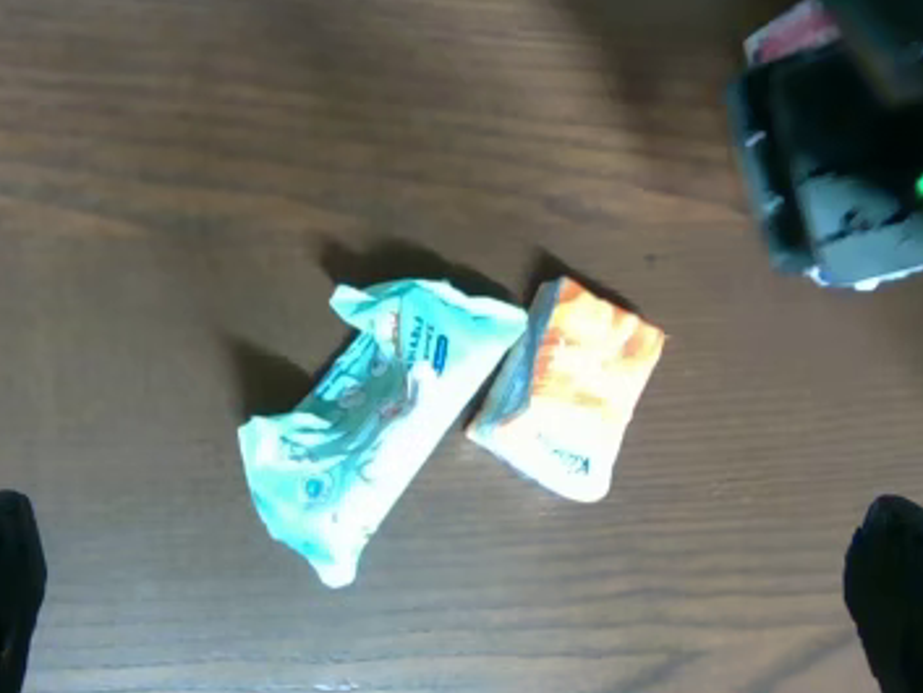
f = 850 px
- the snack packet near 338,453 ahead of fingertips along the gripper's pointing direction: 16.2cm
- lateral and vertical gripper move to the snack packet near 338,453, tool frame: left 3.6cm / down 12.4cm
